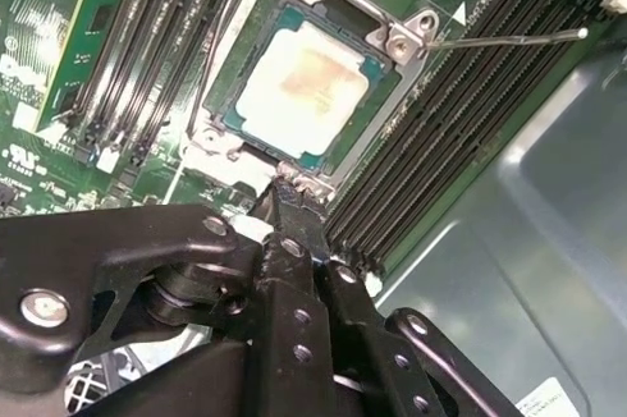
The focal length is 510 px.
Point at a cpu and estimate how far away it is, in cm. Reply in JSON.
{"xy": [310, 85], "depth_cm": 20.1}
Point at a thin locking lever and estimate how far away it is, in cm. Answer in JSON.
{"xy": [503, 39], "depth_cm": 15.4}
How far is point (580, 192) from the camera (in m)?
0.181
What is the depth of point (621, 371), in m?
0.138
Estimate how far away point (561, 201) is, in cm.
18.6
